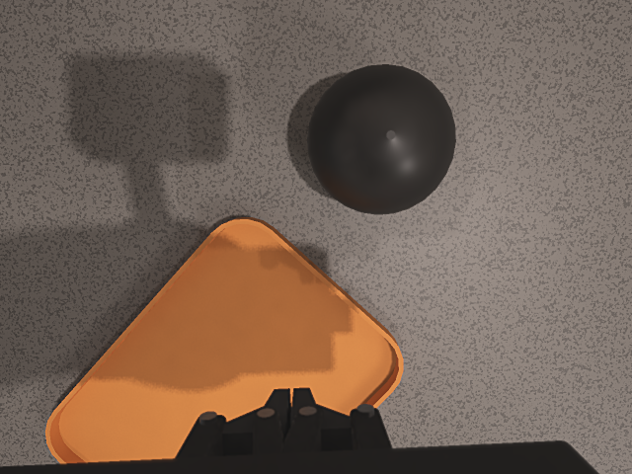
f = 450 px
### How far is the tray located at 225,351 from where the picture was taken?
8.4 inches

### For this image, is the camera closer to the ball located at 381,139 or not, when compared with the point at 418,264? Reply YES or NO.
YES

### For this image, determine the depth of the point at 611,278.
8.2 inches

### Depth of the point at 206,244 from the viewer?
7.8 inches

